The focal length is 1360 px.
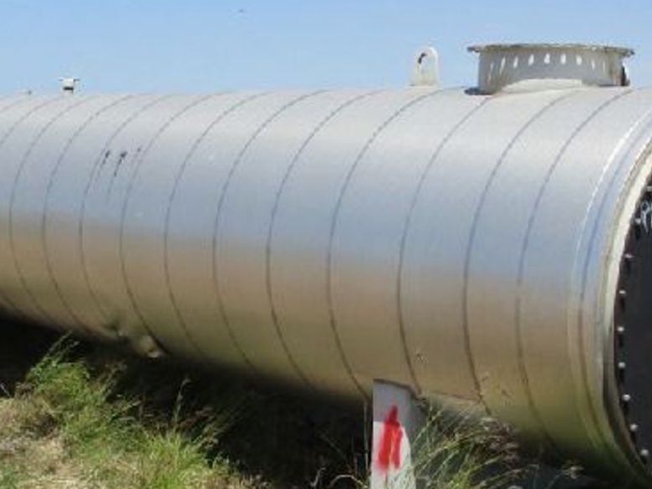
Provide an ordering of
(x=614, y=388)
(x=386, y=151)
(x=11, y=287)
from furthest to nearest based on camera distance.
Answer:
(x=11, y=287) → (x=386, y=151) → (x=614, y=388)

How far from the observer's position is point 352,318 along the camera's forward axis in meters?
5.92

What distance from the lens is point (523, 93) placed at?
244 inches

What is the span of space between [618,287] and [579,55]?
1769 mm

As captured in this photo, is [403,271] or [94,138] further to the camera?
[94,138]

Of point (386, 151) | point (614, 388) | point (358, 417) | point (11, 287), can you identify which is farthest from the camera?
point (11, 287)

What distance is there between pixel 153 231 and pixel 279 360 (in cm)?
106

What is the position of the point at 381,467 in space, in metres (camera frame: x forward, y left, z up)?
(5.98, -0.25, -0.99)

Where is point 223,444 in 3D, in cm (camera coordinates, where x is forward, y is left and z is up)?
(757, 58, -112)

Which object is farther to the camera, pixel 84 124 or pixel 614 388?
pixel 84 124

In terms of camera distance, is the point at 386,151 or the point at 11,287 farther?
the point at 11,287

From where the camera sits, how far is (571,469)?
5.46 m

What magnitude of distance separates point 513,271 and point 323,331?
124 cm

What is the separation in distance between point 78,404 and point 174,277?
1.51 meters

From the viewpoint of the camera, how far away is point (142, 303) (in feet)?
24.2

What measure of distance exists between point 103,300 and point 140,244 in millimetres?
697

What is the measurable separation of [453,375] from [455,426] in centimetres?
27

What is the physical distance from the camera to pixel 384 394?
19.6 feet

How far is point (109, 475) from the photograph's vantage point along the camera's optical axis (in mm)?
7176

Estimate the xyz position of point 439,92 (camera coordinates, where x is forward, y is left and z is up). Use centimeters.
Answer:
(655, -54, 72)

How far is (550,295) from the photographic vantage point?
505 cm

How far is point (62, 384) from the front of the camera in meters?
8.23

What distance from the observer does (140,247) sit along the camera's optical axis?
23.7ft
